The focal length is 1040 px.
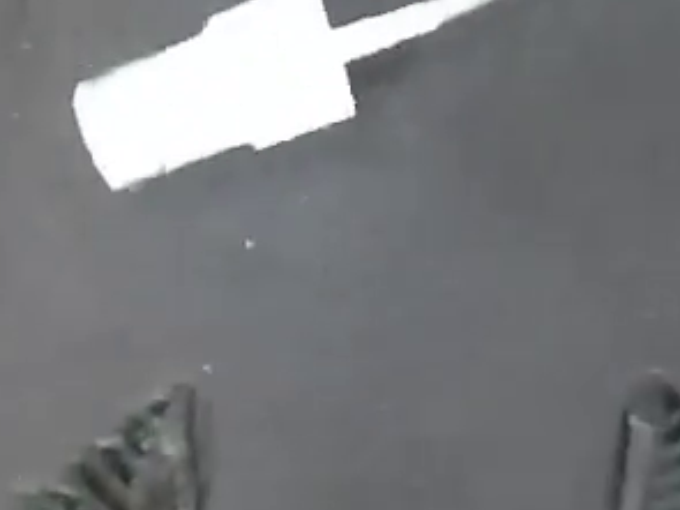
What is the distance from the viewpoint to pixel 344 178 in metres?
0.189

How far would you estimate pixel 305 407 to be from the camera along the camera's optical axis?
200mm

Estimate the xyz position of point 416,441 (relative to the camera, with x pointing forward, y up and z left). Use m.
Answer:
(0.205, -0.037, -0.015)

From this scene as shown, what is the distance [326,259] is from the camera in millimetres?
192

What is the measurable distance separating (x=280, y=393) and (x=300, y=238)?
0.031 m

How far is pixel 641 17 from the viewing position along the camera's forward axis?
189mm

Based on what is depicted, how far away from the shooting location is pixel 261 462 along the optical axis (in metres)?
0.201

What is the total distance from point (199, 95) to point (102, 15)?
2.8cm

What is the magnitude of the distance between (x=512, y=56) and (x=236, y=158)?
0.171ft

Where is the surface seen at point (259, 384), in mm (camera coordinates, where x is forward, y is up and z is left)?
(197, -24, 15)

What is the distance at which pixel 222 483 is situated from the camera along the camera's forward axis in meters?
0.201

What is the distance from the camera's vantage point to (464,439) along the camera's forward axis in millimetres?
207

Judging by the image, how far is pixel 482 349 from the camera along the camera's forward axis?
20.2 cm

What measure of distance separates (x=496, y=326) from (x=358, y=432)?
3.4 centimetres

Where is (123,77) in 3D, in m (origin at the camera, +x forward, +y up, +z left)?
(0.165, 0.028, 0.034)

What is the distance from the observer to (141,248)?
0.610 feet

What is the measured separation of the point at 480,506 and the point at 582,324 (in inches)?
1.66

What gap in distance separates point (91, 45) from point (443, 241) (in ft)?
0.236
